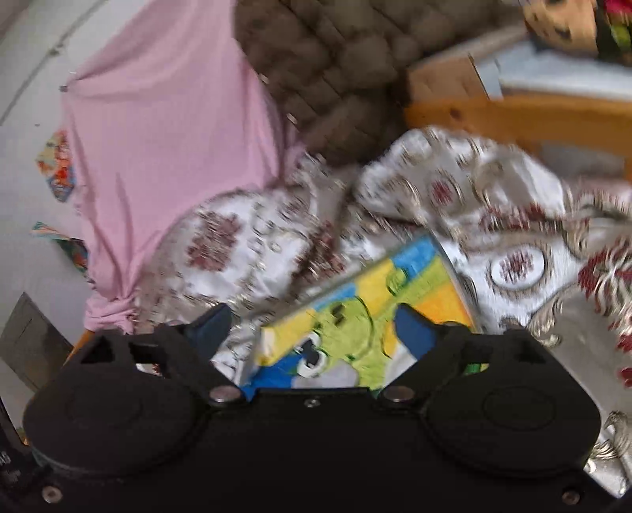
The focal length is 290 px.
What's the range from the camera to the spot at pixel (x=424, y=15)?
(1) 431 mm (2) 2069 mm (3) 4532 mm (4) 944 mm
1

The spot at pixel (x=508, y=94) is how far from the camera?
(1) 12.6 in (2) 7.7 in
1

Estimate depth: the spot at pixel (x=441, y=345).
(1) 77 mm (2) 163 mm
1

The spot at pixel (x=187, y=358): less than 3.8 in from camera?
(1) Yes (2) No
1

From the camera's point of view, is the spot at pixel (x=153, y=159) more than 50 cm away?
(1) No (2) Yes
2

